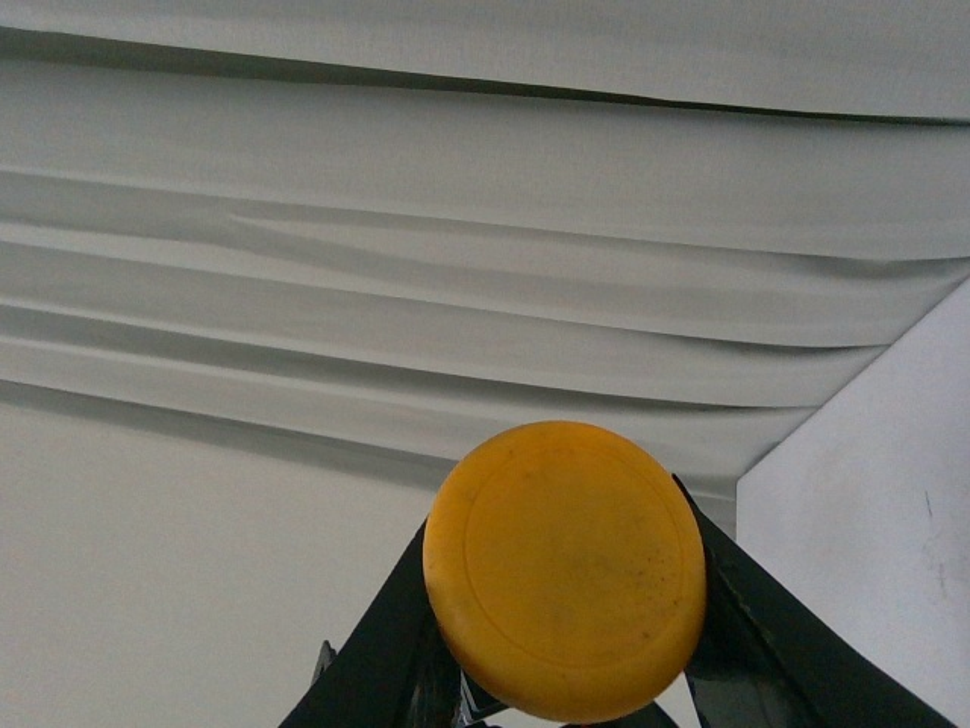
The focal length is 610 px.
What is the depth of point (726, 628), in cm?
8.0
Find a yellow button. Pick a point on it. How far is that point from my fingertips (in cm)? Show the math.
Where the fingertips would meet: pixel (533, 507), depth ≈ 10.0 cm
Yellow button: pixel (564, 552), depth ≈ 7.3 cm
Forward = object depth − fingertip depth = 7.3 − 10.0 = -2.7 cm
Right of the fingertips ≈ 0.2 cm
Down from the fingertips ≈ -0.1 cm
Distance = √(forward² + right² + down²) = √((-2.7)² + 0.2² + (-0.1)²) = 2.7 cm
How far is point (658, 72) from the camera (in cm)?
27.6
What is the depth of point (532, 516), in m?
0.07
